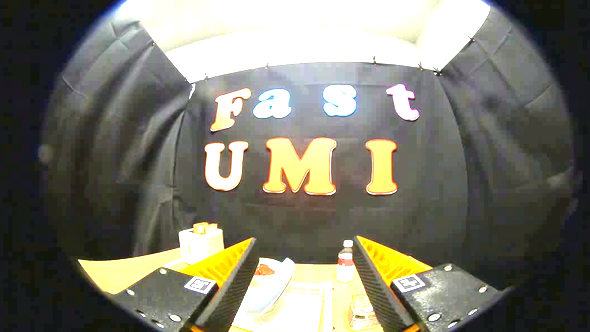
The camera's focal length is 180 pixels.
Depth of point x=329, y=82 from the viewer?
The depth is 968 mm.
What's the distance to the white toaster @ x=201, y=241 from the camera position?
Somewhere near 530 mm.
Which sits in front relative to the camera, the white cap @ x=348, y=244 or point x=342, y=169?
The closer one is the white cap @ x=348, y=244.
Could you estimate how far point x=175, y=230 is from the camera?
About 847 mm.
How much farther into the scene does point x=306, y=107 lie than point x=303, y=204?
That's about 125 mm.
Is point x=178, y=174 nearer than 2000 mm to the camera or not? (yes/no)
Yes
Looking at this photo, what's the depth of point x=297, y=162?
I'd say 872 mm.
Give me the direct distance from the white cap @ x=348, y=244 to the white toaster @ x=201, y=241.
~497 mm
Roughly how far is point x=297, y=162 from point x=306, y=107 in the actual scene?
The distance is about 354 mm.
